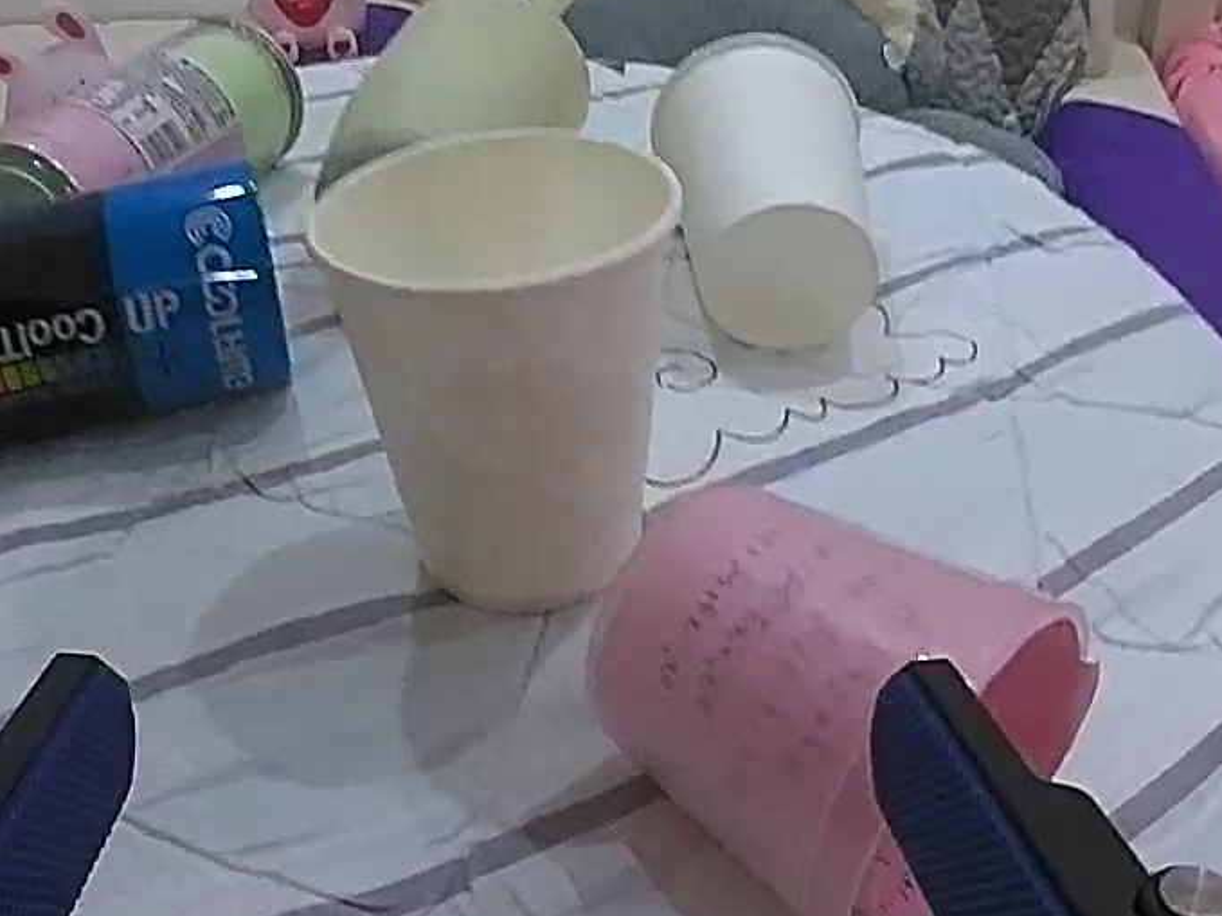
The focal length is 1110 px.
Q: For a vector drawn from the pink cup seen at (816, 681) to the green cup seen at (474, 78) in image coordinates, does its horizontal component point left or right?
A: Left
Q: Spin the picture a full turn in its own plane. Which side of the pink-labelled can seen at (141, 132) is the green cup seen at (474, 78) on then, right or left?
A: Right
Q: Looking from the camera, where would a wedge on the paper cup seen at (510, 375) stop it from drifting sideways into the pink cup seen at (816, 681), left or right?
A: Right
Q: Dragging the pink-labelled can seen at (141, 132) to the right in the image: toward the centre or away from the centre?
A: Toward the centre
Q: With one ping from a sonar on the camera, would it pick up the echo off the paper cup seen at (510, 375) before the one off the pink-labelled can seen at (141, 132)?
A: Yes
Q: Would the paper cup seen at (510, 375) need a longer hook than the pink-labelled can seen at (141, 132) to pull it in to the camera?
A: No
